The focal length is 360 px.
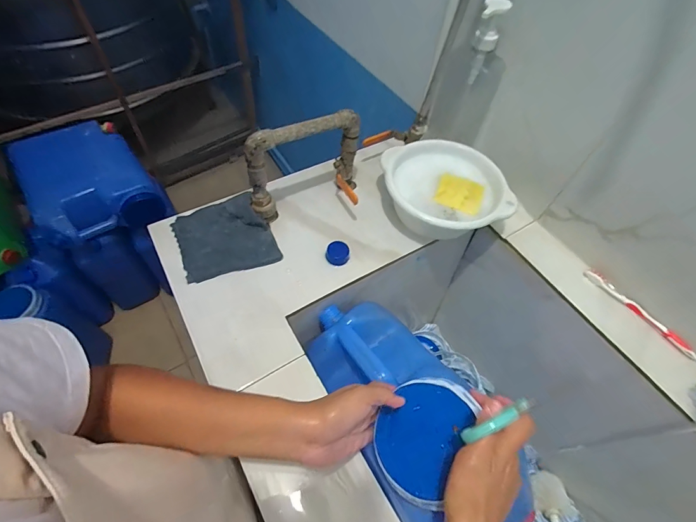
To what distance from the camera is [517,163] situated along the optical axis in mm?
670

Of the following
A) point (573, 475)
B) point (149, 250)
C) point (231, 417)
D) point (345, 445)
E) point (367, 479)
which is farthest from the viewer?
point (149, 250)

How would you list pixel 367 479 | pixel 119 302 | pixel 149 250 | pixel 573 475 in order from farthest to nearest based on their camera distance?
pixel 119 302 > pixel 149 250 > pixel 573 475 > pixel 367 479

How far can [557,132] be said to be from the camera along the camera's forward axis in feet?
1.941

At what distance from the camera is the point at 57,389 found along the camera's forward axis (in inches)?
10.01

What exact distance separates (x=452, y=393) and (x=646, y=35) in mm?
512

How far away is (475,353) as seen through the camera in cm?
92.3

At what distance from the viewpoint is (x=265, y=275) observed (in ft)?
1.870

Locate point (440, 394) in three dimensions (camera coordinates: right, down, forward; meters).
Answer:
(0.102, 0.148, 0.400)

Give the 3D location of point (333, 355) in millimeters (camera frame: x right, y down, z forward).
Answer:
(-22, 136, 516)

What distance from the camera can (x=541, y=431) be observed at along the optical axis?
2.679 feet

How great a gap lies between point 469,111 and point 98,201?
1038 millimetres

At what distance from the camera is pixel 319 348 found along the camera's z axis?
0.527 meters

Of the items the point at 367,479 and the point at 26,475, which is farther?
the point at 367,479

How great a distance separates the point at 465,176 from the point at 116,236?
3.405 feet

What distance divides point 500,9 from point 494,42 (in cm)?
5.0

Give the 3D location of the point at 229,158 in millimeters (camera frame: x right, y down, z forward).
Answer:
(-644, -557, 1888)

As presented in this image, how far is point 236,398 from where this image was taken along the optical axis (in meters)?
0.340

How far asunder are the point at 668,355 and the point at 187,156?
1.911 metres

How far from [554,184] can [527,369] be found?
0.448m

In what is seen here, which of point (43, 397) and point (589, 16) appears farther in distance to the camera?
point (589, 16)

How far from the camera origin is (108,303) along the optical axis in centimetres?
135.5

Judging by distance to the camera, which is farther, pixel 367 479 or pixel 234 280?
pixel 234 280
